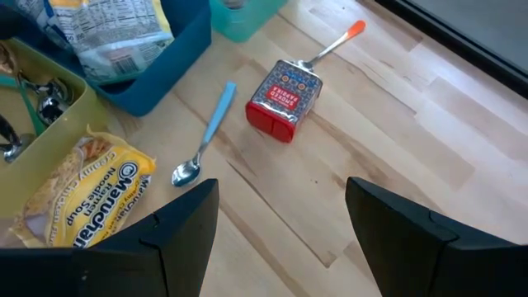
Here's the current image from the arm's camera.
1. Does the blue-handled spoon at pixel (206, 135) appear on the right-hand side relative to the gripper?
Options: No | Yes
No
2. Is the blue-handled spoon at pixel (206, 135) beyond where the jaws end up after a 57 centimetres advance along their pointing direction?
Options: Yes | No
No
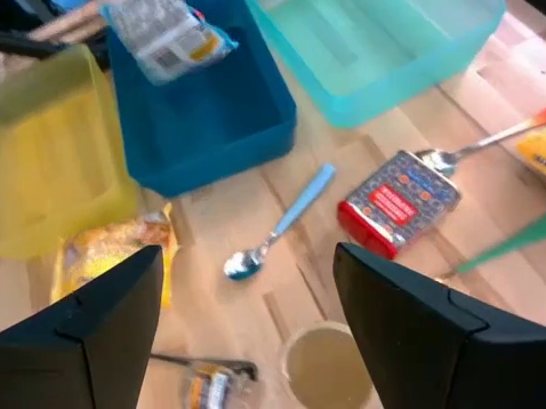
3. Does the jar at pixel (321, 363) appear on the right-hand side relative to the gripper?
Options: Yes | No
Yes
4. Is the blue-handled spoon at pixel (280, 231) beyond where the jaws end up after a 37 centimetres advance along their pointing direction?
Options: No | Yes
No
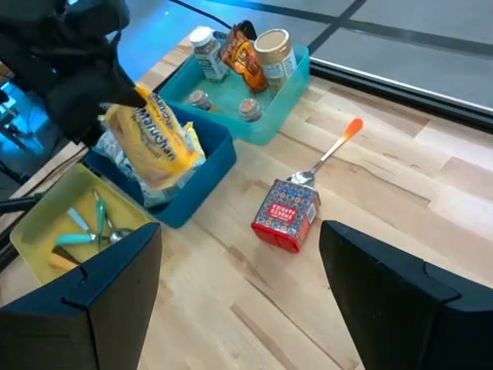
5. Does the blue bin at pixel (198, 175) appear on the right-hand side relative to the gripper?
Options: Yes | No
No
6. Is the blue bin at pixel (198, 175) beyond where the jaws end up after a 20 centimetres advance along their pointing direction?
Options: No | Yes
Yes
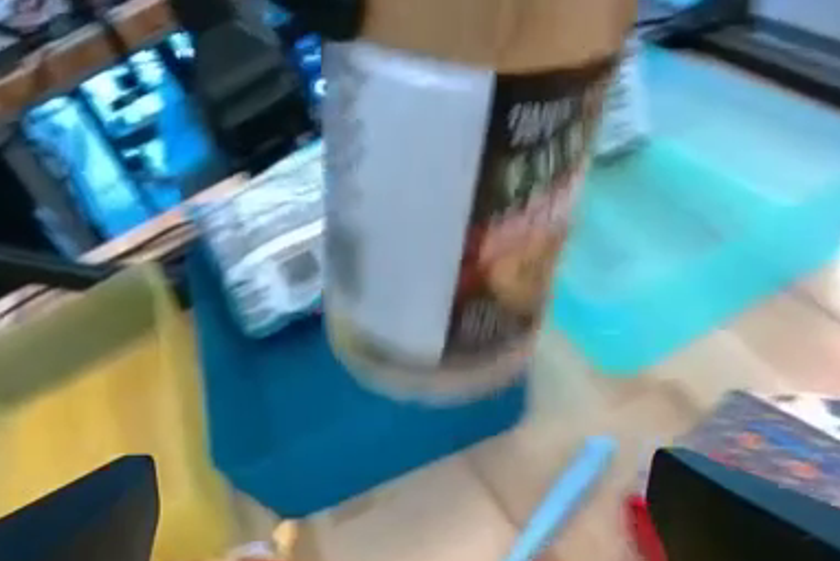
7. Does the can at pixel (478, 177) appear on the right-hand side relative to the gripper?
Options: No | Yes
Yes
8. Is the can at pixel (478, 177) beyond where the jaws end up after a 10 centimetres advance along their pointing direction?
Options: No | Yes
No
